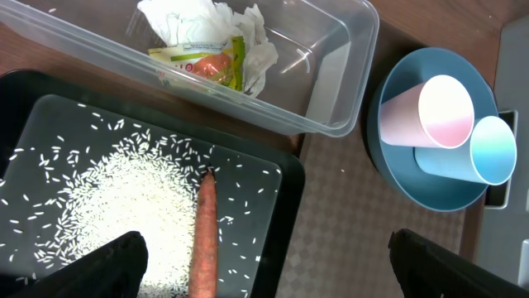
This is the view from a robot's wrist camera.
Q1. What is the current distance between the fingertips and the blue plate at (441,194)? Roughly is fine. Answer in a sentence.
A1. Measured from the fingertips, the blue plate at (441,194) is 0.34 m away.

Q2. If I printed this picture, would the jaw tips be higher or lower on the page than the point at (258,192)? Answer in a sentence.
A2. In the picture, the jaw tips appear lower than the point at (258,192).

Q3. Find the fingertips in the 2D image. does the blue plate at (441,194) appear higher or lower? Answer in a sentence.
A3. The blue plate at (441,194) is higher in the 2D image.

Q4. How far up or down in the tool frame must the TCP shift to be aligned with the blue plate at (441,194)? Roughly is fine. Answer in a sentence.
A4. The TCP, moving up or down in the gripper's own frame to center on the blue plate at (441,194), needs to go 0.13 m down.

